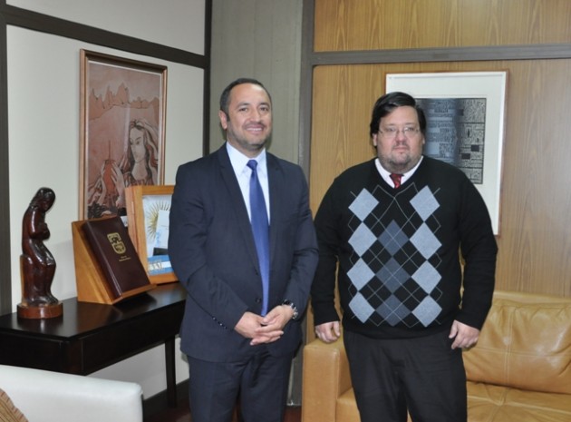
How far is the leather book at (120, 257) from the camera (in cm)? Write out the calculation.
Edges: (96, 218), (129, 292)
True size ≈ 34.9 cm
Apparent size = √((129 − 96)² + (292 − 218)²) = 81 px
Focal length ≈ 650 px
Depth = focal length × true size ÷ apparent size = 650 × 34.9 ÷ 81 = 280.1 cm
